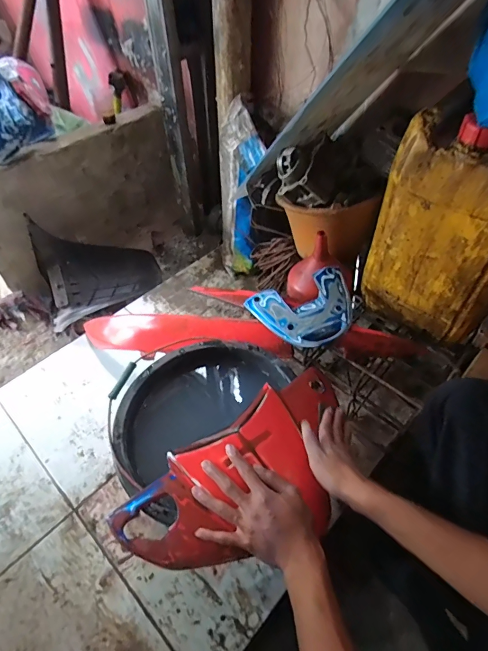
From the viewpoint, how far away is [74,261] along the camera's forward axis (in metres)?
1.123

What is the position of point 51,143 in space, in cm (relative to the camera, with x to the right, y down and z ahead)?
(-55.0, -51.9, 107.2)

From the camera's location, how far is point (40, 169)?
1.037 m

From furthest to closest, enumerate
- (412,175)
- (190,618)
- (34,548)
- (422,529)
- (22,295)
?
(22,295) > (34,548) > (190,618) > (412,175) > (422,529)

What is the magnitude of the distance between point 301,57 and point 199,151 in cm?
45.5

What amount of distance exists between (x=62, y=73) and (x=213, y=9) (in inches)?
28.28

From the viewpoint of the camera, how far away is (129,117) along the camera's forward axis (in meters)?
1.185

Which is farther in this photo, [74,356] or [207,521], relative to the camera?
[74,356]

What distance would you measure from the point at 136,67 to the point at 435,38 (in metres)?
0.944

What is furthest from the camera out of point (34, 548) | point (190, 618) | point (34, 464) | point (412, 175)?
point (34, 464)

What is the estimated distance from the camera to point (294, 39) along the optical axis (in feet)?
2.662

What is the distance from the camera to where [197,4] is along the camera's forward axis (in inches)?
35.35

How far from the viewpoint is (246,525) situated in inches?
18.87

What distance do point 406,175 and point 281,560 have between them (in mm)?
562

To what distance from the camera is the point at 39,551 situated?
2.320ft

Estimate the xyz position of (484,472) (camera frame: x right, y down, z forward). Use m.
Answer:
(0.309, 0.189, 0.482)

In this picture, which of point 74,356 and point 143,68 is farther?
point 143,68

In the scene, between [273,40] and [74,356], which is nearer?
[273,40]

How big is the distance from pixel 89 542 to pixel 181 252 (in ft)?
2.885

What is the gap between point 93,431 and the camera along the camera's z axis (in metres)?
0.855

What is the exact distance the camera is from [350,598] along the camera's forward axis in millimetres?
646

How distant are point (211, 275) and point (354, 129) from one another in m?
0.560

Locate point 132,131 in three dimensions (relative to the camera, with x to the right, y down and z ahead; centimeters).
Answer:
(-33.6, -58.9, 113.6)
